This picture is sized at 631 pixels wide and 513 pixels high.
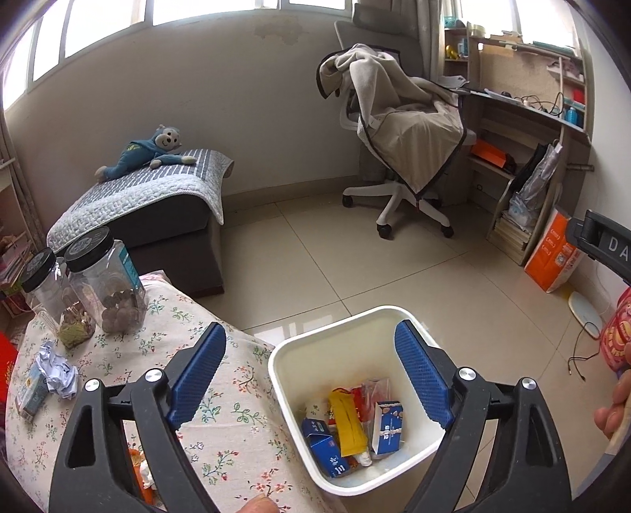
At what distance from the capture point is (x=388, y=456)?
0.326m

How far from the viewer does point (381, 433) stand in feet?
1.098

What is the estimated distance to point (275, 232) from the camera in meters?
1.029

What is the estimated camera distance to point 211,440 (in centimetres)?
20.0

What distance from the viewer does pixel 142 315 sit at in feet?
1.084

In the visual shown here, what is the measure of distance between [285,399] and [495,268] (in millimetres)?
1004

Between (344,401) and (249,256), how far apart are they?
645mm

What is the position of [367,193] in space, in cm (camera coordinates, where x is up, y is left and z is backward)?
(33.8, -28.3, -116.6)

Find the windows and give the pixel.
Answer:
(98, 35)

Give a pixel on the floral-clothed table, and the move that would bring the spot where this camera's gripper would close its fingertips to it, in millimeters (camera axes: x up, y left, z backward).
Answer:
[221,441], offset (-164, 98, -70)

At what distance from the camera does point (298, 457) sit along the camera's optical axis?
21.6 centimetres

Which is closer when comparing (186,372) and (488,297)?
(186,372)

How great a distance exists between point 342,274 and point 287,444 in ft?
2.068

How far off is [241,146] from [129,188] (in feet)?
2.180

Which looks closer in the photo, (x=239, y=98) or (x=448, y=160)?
(x=448, y=160)

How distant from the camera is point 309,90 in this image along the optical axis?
0.983m

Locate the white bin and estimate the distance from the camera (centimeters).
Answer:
[315,343], 32.9 centimeters

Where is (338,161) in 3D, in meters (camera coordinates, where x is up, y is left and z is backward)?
(0.557, -0.154, -1.281)

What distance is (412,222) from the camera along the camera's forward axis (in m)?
1.093

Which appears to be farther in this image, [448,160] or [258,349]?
[448,160]
